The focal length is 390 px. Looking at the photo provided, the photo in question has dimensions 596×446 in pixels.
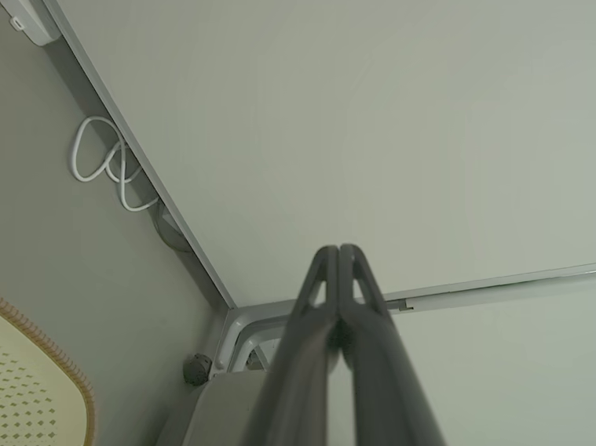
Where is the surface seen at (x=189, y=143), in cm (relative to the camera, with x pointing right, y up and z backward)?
(-18.7, 14.1, -70.8)

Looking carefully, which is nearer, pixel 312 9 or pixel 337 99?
pixel 312 9

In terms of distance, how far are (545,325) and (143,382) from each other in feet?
2.820

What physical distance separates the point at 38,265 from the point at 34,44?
1.181 ft

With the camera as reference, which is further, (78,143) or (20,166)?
(78,143)

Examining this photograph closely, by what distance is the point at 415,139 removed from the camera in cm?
63.7

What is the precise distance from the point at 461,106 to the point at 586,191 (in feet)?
0.981

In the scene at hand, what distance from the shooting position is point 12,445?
1.488 ft

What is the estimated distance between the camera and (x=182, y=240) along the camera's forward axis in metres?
0.916

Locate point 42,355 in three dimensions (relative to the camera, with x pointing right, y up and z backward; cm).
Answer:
(-25.2, -13.2, -40.5)

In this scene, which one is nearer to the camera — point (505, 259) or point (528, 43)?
point (528, 43)

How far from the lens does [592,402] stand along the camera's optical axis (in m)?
0.936

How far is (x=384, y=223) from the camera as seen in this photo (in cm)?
74.1

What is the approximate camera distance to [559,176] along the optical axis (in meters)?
0.631

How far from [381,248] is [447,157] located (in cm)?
22.9

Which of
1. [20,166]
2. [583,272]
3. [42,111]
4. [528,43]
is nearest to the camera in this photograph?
[528,43]

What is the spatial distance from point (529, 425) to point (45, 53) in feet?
4.766

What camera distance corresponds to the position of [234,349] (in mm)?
936

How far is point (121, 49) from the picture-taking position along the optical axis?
0.635m

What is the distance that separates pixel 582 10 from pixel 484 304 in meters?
0.590

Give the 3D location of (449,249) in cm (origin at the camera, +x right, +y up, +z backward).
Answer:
(31.2, -5.5, -75.4)

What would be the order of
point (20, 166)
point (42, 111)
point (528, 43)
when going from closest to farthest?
point (528, 43)
point (20, 166)
point (42, 111)

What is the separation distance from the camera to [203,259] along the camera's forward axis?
0.862 metres
